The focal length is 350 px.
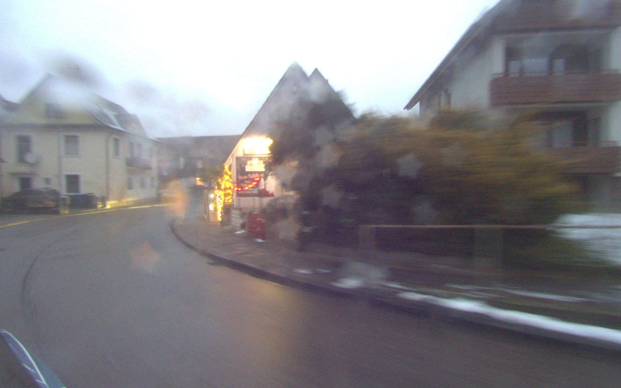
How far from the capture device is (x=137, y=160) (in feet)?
109

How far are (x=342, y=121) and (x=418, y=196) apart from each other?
2.27 m

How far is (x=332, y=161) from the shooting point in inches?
292

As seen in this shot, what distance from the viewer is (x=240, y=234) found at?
478 inches

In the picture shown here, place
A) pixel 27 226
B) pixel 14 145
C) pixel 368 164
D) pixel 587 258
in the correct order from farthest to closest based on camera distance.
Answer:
pixel 14 145 > pixel 27 226 > pixel 368 164 > pixel 587 258

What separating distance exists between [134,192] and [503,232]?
116 feet

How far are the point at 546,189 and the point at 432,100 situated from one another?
254 cm

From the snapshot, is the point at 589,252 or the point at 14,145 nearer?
the point at 589,252

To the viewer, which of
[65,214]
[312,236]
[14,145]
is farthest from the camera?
[14,145]

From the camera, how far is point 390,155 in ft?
21.3

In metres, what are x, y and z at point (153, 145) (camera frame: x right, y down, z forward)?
(-18.03, -5.44, 39.56)

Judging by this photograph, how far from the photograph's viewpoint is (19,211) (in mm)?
22815

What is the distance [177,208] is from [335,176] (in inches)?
1026

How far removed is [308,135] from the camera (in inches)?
304

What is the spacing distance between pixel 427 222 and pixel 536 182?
187 cm

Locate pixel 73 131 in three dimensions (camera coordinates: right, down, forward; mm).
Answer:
(-19847, -5133, 28801)

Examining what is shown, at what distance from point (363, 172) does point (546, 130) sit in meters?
3.12

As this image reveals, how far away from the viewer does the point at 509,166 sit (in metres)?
5.38

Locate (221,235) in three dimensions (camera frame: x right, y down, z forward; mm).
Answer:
(-3043, 1386, 11942)

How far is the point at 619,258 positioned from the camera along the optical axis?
5.00 m

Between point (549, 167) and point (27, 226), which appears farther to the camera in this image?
point (27, 226)

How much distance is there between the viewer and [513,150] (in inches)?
213

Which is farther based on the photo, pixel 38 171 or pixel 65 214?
pixel 38 171
